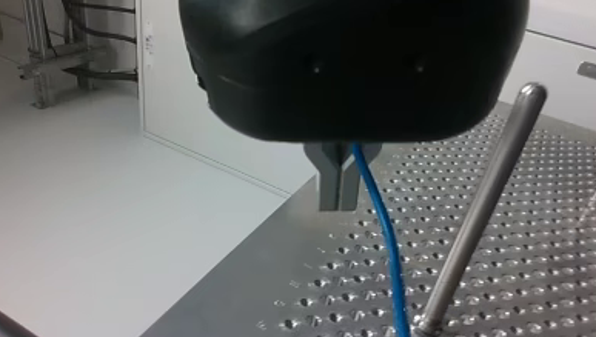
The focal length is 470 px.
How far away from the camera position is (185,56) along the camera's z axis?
149.4 centimetres

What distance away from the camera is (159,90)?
1608mm

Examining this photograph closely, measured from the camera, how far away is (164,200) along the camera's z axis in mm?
1427

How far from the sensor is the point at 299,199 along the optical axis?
0.38 metres

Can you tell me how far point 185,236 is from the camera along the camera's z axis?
51.57 inches

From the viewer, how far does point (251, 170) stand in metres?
1.56

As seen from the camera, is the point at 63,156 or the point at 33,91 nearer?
the point at 63,156

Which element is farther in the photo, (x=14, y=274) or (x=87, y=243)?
(x=87, y=243)

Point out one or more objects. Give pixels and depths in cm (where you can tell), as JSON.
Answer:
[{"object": "post", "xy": [479, 225], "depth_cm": 23.9}, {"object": "table", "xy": [525, 285], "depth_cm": 33.2}, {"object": "blue cable", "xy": [388, 239]}]

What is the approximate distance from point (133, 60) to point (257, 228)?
1736 mm

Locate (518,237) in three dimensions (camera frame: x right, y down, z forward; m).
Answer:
(0.182, 0.057, 0.385)

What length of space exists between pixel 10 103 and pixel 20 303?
102.8cm

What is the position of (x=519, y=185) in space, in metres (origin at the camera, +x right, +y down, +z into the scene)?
(0.218, 0.017, 0.460)

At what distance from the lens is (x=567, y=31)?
3.286 ft

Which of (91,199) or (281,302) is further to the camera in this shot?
(91,199)

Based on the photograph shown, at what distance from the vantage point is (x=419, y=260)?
1.103 feet

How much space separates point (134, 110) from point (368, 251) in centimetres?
173.1

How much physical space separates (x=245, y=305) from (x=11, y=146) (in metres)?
1.56
